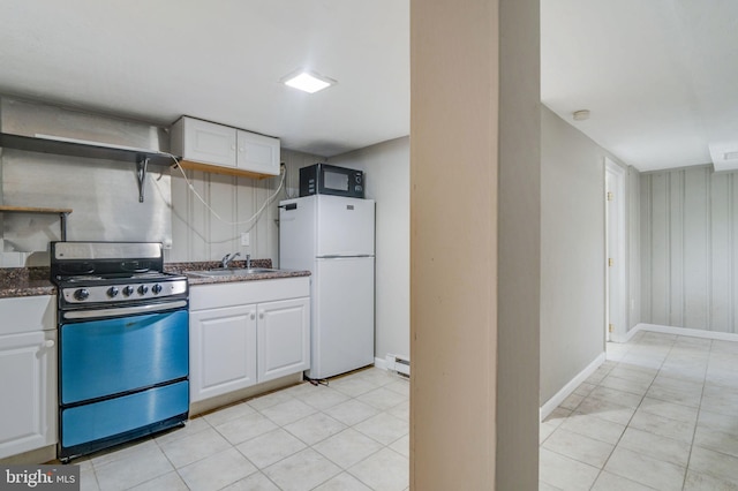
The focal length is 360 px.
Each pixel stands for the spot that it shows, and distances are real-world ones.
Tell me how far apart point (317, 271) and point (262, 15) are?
2038 millimetres

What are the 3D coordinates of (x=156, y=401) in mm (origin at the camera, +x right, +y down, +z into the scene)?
(-1338, 982, 2291)

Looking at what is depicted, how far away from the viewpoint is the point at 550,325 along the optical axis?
8.55ft

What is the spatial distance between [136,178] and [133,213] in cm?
28

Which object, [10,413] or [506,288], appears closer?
[506,288]

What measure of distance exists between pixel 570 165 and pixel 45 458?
3.98 metres

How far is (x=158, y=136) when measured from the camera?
2840 millimetres

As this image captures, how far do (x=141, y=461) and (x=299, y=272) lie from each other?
1625mm

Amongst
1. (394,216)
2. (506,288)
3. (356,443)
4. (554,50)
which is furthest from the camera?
(394,216)

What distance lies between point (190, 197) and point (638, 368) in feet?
14.7

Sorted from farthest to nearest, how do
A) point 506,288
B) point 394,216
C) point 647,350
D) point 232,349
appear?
point 647,350, point 394,216, point 232,349, point 506,288

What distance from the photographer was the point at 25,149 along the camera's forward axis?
2.40m

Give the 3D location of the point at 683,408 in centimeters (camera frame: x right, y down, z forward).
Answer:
(233, 121, 270)

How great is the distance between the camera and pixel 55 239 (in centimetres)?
248

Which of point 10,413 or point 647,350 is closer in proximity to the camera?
point 10,413

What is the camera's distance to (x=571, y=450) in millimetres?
2182

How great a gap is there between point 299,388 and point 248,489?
1.28m

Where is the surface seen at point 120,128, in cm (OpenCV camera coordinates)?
(-179, -85, 263)

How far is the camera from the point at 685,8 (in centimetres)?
144

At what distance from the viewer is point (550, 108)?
102 inches

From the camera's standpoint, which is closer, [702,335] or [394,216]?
[394,216]

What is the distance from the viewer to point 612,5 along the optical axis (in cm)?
147

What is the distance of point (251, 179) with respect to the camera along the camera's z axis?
137 inches
